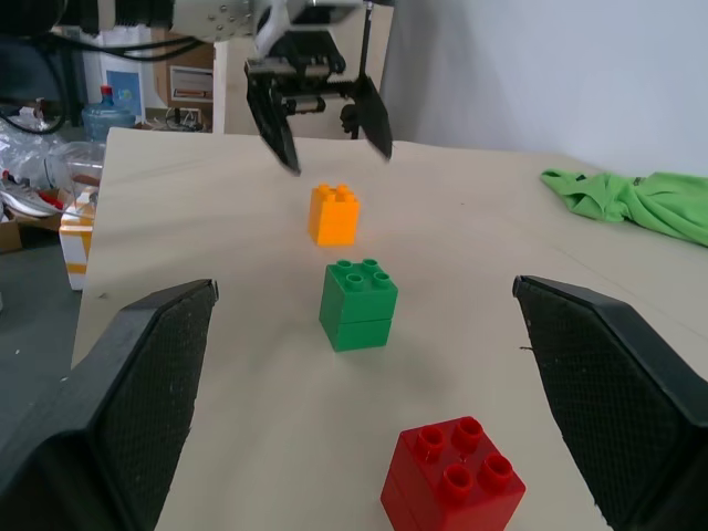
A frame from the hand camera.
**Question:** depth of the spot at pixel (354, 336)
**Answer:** About 10 in from the camera.

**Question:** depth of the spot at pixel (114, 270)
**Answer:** About 11 in from the camera.

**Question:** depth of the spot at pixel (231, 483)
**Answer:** About 6 in from the camera.

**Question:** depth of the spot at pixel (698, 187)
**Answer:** About 21 in from the camera.

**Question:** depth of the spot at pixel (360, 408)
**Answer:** About 8 in from the camera.

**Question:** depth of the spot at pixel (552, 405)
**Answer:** About 3 in from the camera.

